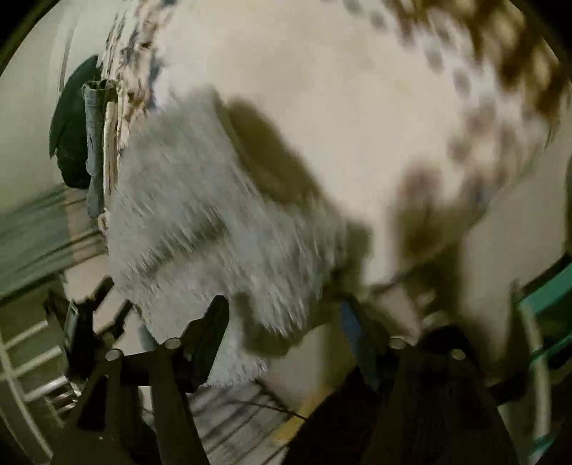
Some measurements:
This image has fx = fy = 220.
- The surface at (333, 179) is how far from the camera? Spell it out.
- Fourteen centimetres.
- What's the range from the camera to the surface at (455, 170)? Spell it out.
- Nine centimetres.
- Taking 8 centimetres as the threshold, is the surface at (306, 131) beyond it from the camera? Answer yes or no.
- Yes.
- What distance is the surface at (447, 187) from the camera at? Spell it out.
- Ten centimetres.
